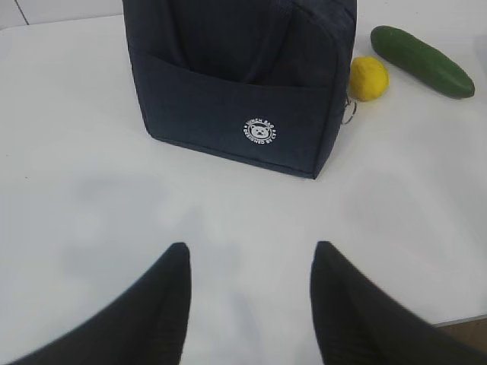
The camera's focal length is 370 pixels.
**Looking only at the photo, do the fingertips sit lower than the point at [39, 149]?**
Yes.

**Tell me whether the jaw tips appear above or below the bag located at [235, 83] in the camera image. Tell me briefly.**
The jaw tips appear below the bag located at [235, 83] in the camera image.

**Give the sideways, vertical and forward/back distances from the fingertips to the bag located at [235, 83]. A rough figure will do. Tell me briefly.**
1 centimeter left, 2 centimeters up and 26 centimeters forward.

